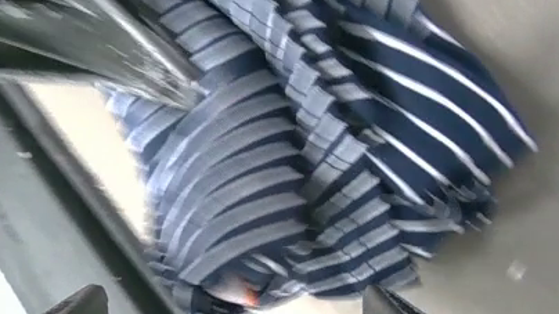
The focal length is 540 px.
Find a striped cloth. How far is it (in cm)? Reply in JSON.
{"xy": [346, 143], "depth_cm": 13.0}
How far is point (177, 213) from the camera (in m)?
0.150
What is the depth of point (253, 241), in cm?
13.8
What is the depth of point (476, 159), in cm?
12.0
